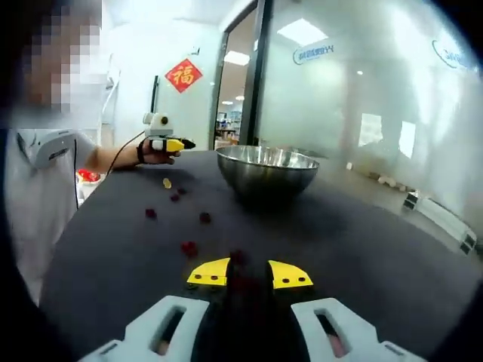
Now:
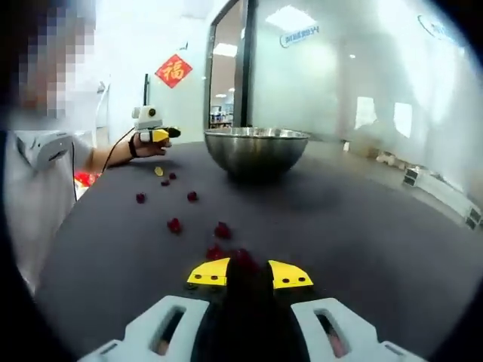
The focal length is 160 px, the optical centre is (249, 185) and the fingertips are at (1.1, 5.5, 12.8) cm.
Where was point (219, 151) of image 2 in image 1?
[232, 174]
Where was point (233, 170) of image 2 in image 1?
[244, 193]
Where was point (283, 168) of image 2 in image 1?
[291, 193]
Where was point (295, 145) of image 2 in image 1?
[305, 174]
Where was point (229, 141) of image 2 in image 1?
[243, 166]
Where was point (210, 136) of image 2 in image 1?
[224, 158]
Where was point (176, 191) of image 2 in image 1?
[185, 208]
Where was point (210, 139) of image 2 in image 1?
[224, 162]
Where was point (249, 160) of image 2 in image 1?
[260, 185]
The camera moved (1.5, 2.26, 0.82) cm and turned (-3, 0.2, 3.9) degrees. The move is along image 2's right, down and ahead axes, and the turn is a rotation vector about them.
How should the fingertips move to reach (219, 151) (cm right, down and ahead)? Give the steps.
In image 1: (232, 174)
Lens distortion: small
Without the rotation = (232, 174) rotated by (3, -0.2, -3.9) degrees = (230, 167)
Shift in y = 167 - 151 = 16 px
Pixels from centre = 167 - 185 = -18 px
Depth = (focal length · move down - pixels from centre · move ahead) / shift = (160 · 2.26 - (-18) · 0.82) / 16 = (361.6 - (-14.76)) / 16 = 376.36 / 16 = 23.5 cm
Right of the camera ≈ -4.5 cm
Down from the camera ≈ -5.2 cm
Offset = (right, down, depth) - fingertips = (-4.5, -5.2, 23.5) - (1.1, 5.5, 12.8) = (-5.6, -10.7, 10.7) cm
Would closing now pinch that exact spot? no
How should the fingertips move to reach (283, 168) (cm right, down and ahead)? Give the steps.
In image 1: (291, 193)
Lens distortion: small
Without the rotation = (291, 193) rotated by (3, -0.2, -3.9) degrees = (291, 182)
Shift in y = 182 - 168 = 14 px
Pixels from centre = 182 - 185 = -3 px
Depth = (focal length · move down - pixels from centre · move ahead) / shift = (160 · 2.26 - (-3) · 0.82) / 14 = (361.6 - (-2.46)) / 14 = 364.06 / 14 = 26.0 cm
Right of the camera = (x - centre x) · depth / focal length = (283 - 249) · 26.0 / 160 = 5.5 cm
Down from the camera = (y - centre y) · depth / focal length = (168 - 185) · 26.0 / 160 = -2.8 cm
Offset = (right, down, depth) - fingertips = (5.5, -2.8, 26.0) - (1.1, 5.5, 12.8) = (4.4, -8.3, 13.2) cm
Would closing now pinch that exact spot? no
